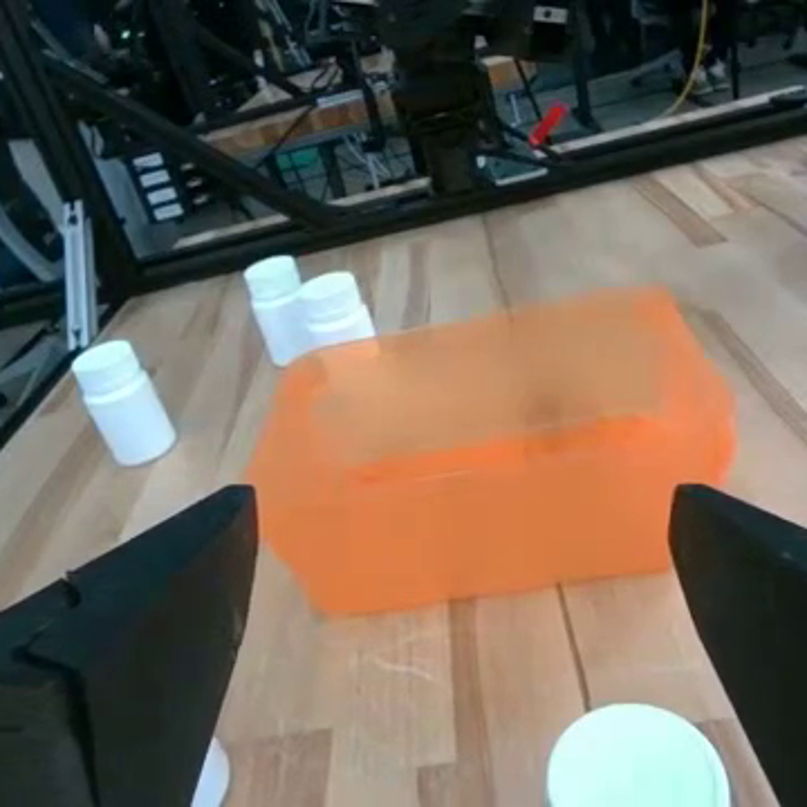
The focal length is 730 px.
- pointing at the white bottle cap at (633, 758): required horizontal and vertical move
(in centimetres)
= right by 3.5, down by 6.6
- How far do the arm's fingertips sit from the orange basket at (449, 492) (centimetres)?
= 14.9
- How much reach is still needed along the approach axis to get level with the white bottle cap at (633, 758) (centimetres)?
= 2.0
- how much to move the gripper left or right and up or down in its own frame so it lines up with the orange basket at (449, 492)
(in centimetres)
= right by 0.2, down by 6.4
